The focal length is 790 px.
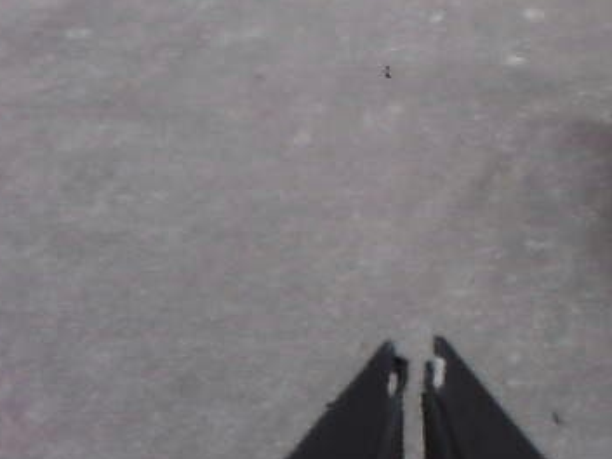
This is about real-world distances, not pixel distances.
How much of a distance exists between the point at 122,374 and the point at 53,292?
0.060 metres

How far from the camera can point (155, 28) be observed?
545 mm

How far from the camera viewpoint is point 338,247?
13.13 inches

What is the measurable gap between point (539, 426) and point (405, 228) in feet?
0.372

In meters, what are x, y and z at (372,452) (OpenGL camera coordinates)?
(0.008, -0.025, -0.091)

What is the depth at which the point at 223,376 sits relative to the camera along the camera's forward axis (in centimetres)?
28.4

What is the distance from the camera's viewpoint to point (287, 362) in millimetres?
285

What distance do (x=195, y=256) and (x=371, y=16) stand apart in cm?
26.2

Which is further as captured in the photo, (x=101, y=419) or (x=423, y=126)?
(x=423, y=126)

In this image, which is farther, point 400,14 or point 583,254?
point 400,14

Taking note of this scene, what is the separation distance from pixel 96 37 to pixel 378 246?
301mm

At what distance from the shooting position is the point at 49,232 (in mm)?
365

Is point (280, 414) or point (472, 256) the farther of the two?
point (472, 256)

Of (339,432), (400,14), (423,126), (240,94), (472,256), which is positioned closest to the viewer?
(339,432)

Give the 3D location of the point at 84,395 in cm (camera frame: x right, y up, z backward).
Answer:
(-7.4, -5.6, -28.6)

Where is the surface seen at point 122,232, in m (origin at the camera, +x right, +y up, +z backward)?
(-0.079, -0.001, -0.359)

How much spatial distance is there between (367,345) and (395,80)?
20.9 cm

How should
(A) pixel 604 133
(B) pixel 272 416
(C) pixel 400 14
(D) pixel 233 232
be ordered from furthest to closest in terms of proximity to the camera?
(C) pixel 400 14, (A) pixel 604 133, (D) pixel 233 232, (B) pixel 272 416

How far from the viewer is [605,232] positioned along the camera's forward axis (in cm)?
32.1

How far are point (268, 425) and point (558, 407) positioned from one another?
0.094m

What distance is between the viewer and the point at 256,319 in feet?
1.001

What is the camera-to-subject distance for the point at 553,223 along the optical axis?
1.079ft

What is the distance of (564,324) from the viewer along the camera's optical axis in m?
0.282
